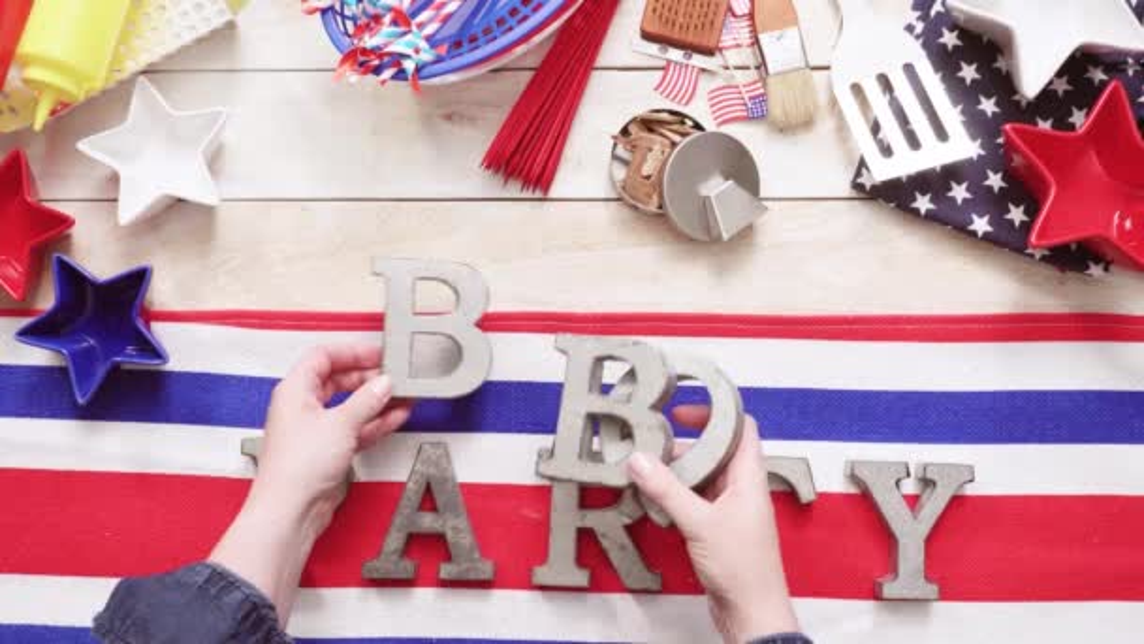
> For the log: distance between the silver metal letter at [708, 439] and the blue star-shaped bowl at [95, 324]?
Roughly 0.50 m.
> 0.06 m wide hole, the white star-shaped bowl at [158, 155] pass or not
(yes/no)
no
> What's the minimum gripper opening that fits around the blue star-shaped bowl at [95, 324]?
Approximately 0.11 m.
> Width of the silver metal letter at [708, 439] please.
My estimate is 0.09 m.
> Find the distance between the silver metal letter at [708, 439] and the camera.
1.09 m or so.
